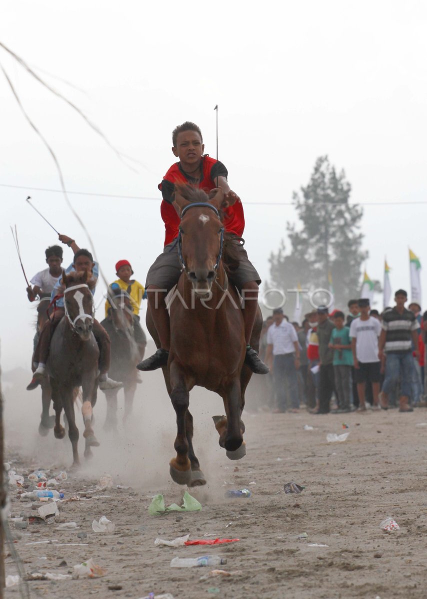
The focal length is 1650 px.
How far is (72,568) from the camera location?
993 cm

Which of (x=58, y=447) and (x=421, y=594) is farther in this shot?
(x=58, y=447)

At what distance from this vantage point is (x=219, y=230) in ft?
43.8

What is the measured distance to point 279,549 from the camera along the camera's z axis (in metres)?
10.2

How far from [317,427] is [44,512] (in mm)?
19184

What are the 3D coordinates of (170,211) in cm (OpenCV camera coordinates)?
(-42, -87, 1641)

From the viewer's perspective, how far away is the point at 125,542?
11.7m

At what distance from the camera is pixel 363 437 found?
87.0ft

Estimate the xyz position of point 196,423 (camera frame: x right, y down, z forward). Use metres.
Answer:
(-0.34, 2.49, 33.16)

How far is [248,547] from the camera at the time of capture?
34.4 ft

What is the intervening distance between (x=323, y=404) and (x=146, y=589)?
109 feet

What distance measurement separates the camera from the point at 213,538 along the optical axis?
37.5 feet

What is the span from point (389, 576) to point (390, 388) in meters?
28.1

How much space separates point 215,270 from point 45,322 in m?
16.7

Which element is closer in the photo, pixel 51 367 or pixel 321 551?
pixel 321 551

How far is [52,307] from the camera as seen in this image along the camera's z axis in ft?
90.6

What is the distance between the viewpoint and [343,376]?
132 ft

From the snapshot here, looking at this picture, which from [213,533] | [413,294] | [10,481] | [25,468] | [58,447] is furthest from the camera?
[413,294]

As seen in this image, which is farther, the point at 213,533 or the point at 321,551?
the point at 213,533

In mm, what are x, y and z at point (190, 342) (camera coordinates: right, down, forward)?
(-204, 374, 14492)

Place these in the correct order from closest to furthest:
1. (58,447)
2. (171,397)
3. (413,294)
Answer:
(171,397) < (58,447) < (413,294)

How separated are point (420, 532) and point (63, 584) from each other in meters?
2.72

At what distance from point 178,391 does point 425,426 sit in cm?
1410
